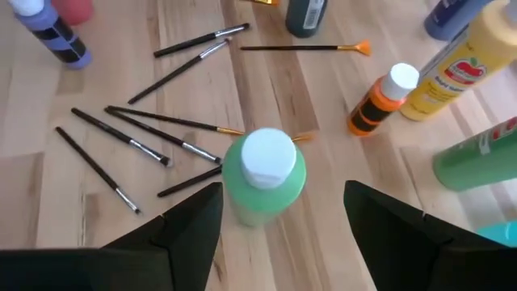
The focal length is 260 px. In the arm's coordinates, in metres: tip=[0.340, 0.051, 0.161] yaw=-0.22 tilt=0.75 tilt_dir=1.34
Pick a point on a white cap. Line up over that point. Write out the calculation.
White cap: pixel (262, 175)
Where the gripper would land: (282, 205)
Error right in the picture ≈ -0.011 m
Error up in the picture ≈ 0.011 m
Picture right, in the arm's axes = (cos(yaw), sin(yaw)) = (cos(-0.22), sin(-0.22)) = (0.976, -0.218)
Picture up, in the arm's axes = (-sin(yaw), cos(yaw)) = (0.218, 0.976)
Move = error right · picture right + error up · picture up = -0.011 · (0.976, -0.218) + 0.011 · (0.218, 0.976) = (-0.008, 0.013) m
New position = tip + move = (0.340, 0.051) + (-0.008, 0.013) = (0.332, 0.064) m
Distance to move = √((-0.008)² + 0.013²) = 0.015 m
Lined up before the move (within 0.02 m)? 0.015 < 0.02, so yes
